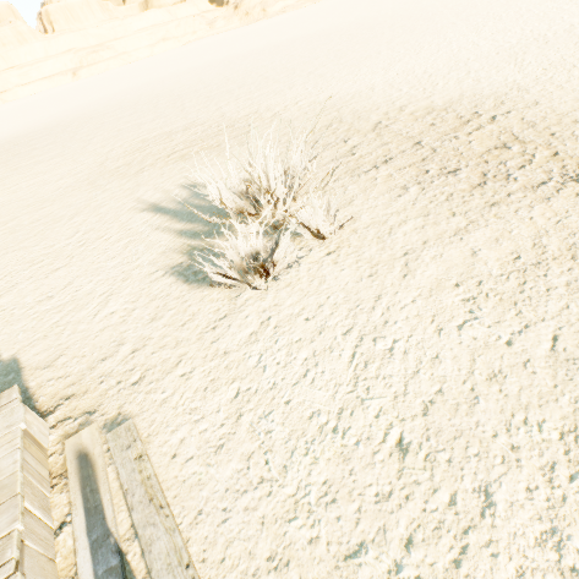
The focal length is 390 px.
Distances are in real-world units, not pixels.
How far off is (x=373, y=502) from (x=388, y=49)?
15287mm

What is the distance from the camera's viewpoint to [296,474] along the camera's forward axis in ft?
7.49

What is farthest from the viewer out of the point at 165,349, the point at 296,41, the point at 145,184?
the point at 296,41

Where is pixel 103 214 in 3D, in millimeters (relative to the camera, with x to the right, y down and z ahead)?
(-3328, -1336, 6876)

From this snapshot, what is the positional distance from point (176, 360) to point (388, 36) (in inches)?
710

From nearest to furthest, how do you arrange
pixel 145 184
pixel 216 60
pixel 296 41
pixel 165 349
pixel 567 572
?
1. pixel 567 572
2. pixel 165 349
3. pixel 145 184
4. pixel 296 41
5. pixel 216 60

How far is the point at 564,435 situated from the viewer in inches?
83.8

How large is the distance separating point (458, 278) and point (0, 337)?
481cm

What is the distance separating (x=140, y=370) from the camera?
3321mm

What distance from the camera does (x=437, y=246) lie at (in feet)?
12.3

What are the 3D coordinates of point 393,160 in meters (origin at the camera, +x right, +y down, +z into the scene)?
(1.48, -1.85, 5.66)

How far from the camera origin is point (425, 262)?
3.60m

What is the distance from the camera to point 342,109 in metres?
8.69

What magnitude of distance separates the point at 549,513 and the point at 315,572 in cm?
112

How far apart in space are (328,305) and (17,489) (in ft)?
8.05

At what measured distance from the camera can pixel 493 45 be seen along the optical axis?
1006cm

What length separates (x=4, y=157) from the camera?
52.7 feet

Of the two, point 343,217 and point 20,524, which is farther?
point 343,217

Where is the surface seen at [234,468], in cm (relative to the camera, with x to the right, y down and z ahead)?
(-34, 110, 240)

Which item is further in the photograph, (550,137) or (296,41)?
(296,41)

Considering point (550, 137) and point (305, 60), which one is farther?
point (305, 60)

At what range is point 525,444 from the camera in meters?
2.13

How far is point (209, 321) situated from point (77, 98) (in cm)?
4087
